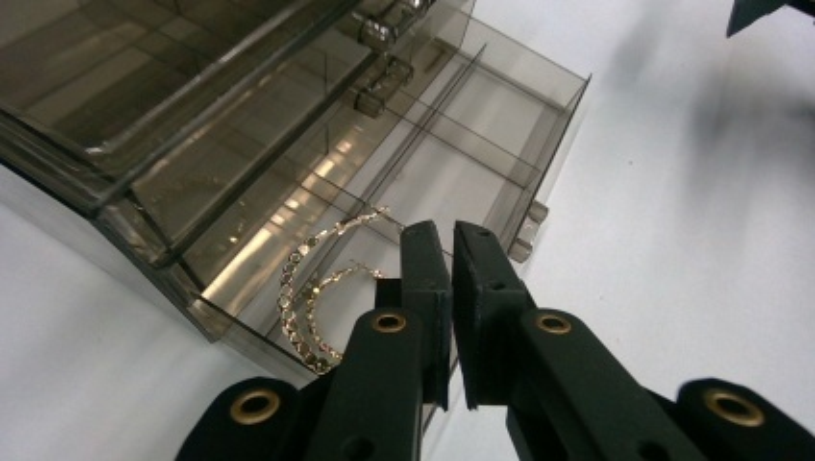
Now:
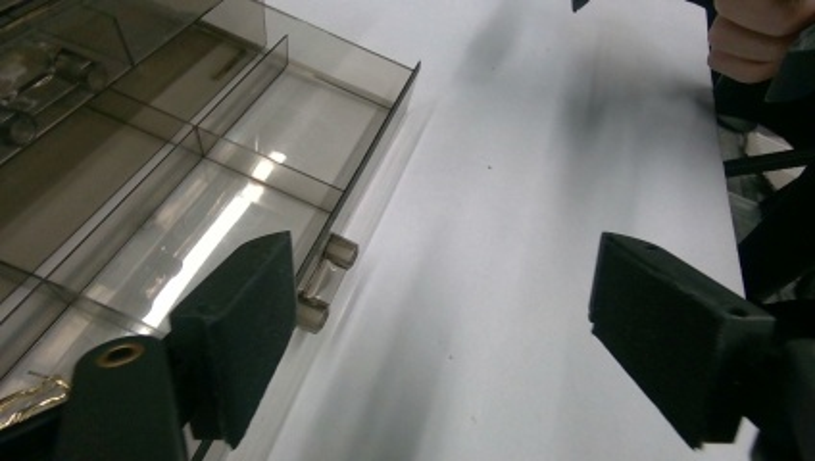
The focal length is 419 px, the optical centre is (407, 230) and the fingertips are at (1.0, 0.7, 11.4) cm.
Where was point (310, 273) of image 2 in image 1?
[517, 223]
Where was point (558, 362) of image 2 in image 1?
[680, 313]
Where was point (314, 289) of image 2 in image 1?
[520, 233]
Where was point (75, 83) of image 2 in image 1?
[400, 80]
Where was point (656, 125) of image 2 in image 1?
[777, 140]
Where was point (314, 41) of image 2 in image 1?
[501, 47]
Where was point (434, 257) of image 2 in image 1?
[590, 225]
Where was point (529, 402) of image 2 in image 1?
[657, 337]
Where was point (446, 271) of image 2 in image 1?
[599, 237]
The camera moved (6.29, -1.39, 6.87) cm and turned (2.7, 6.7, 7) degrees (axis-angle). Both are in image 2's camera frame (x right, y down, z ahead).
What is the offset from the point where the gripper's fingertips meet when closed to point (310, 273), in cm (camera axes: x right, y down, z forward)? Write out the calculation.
Same point in image 1: (517, 223)
Lens distortion: small
Corrected for the turn = (517, 223) rotated by (-2.7, -6.7, -7) degrees = (466, 233)
Disparity in x = 466 - 310 = 156 px
Pixels from centre = 466 - 407 = 59 px
Depth = (focal length · move right - pixels from centre · move ahead) / disparity = (419 · 6.29 - 59 · 6.87) / 156 = (2635.51 - 405.33) / 156 = 2230.18 / 156 = 14.3 cm
Right of the camera = (x - centre x) · depth / focal length = (310 - 407) · 14.3 / 419 = -3.3 cm
Down from the camera = (y - centre y) · depth / focal length = (273 - 230) · 14.3 / 419 = 1.5 cm
From the fingertips = (right, down, depth) - fingertips = (-3.3, 1.5, 14.3) - (1.0, 0.7, 11.4) = (-4.3, 0.8, 2.9) cm
Between the fingers? no
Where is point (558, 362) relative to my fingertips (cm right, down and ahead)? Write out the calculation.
Same point in image 1: (680, 313)
Lens distortion: small
Corrected for the turn = (680, 313) rotated by (-2.7, -6.7, -7) degrees = (625, 298)
Disparity in x = 625 - 558 = 67 px
Pixels from centre = 625 - 407 = 218 px
Depth = (focal length · move right - pixels from centre · move ahead) / disparity = (419 · 6.29 - 218 · 6.87) / 67 = (2635.51 - 1497.66) / 67 = 1137.85 / 67 = 17.0 cm
Right of the camera = (x - centre x) · depth / focal length = (558 - 407) · 17.0 / 419 = 6.1 cm
Down from the camera = (y - centre y) · depth / focal length = (362 - 230) · 17.0 / 419 = 5.4 cm
From the fingertips = (right, down, depth) - fingertips = (6.1, 5.4, 17.0) - (1.0, 0.7, 11.4) = (5.1, 4.7, 5.6) cm
Between the fingers? no
